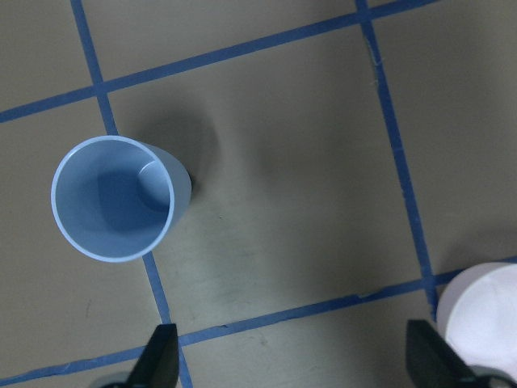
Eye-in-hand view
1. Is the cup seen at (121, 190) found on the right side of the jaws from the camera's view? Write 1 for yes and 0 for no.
0
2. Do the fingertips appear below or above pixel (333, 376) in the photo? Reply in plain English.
The fingertips appear above pixel (333, 376) in the photo.
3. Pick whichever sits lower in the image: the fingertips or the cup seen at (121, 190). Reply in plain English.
In the image, the fingertips appear lower than the cup seen at (121, 190).
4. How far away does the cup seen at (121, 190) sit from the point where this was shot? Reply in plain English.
Approximately 32 centimeters.
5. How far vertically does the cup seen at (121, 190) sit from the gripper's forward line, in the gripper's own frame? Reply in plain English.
About 4 centimeters up.
